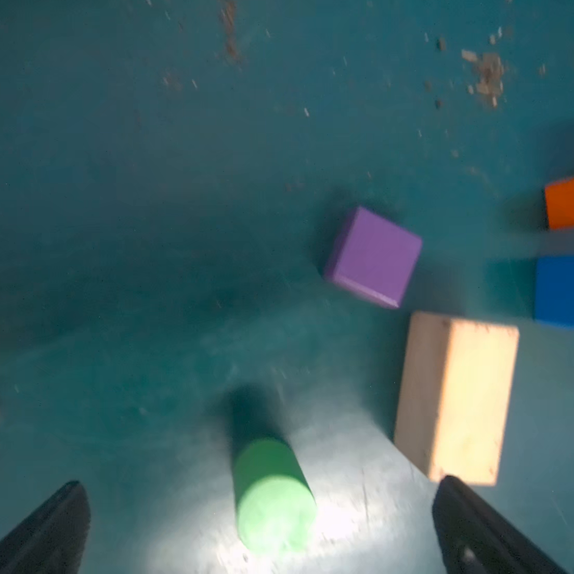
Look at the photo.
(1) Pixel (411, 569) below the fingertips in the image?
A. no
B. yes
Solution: B.
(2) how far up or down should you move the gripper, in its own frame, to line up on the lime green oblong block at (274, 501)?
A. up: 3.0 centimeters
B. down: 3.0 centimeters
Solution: B.
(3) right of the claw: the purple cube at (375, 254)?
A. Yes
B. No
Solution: A.
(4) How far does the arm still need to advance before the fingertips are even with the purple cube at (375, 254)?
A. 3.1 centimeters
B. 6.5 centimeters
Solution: B.
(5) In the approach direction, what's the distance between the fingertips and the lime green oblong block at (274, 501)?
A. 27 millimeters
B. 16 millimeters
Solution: B.
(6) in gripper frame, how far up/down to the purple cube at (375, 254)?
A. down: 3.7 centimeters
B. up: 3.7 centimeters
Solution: B.
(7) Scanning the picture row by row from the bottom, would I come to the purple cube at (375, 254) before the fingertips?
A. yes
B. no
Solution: B.
